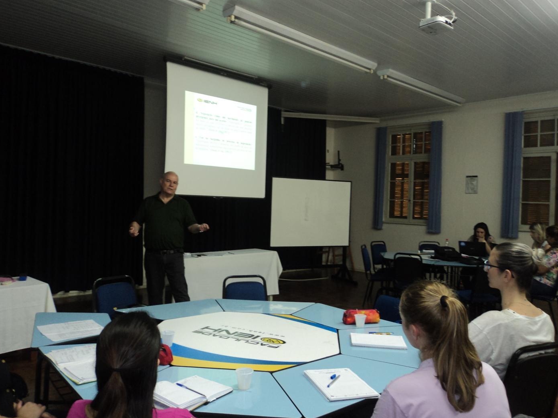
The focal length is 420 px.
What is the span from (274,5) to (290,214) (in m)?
3.86

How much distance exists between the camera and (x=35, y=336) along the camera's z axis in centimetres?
219

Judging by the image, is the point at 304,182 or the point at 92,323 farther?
the point at 304,182

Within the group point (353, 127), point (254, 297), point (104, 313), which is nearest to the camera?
point (104, 313)

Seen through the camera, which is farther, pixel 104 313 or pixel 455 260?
pixel 455 260

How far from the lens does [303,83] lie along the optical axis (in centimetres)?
638

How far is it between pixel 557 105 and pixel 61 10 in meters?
6.80

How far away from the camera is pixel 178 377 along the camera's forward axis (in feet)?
5.67

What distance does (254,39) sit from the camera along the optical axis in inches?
187

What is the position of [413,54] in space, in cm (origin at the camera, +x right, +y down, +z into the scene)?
(162, -187, 504)

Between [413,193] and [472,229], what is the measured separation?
4.38ft

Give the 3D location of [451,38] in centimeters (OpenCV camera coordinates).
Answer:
(187, -186, 453)

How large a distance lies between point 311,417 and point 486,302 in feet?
13.8

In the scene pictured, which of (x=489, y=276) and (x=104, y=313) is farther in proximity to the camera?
(x=104, y=313)

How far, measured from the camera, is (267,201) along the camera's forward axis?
26.2 feet

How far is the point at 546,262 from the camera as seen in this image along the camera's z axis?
4569mm

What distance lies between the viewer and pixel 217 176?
226 inches

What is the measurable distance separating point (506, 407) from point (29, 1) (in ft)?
15.6

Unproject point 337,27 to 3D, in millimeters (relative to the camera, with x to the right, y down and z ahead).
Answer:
(606, -1877, 4304)

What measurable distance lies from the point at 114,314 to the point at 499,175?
6502mm

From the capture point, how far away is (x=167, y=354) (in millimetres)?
1866

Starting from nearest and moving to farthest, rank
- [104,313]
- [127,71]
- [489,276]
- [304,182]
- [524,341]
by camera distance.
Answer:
[524,341]
[489,276]
[104,313]
[127,71]
[304,182]

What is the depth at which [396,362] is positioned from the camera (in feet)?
6.47
